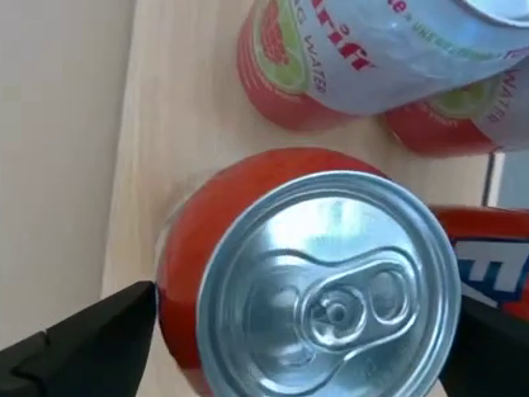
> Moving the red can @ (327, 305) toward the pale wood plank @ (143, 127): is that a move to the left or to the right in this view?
Left
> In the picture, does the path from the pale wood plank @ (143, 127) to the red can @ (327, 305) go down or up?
Down
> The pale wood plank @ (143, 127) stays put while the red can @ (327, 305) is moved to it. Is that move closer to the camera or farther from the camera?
Farther
